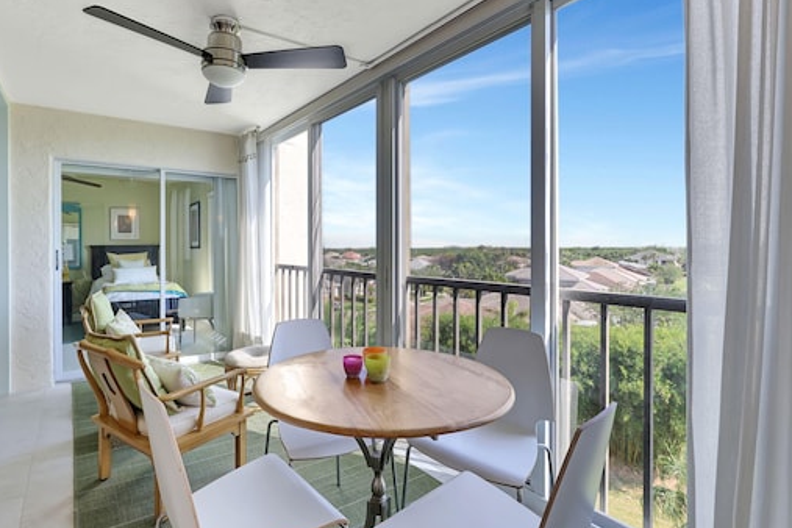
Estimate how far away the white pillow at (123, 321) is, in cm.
303.5
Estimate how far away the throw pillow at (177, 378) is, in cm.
207.8
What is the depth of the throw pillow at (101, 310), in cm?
300.8
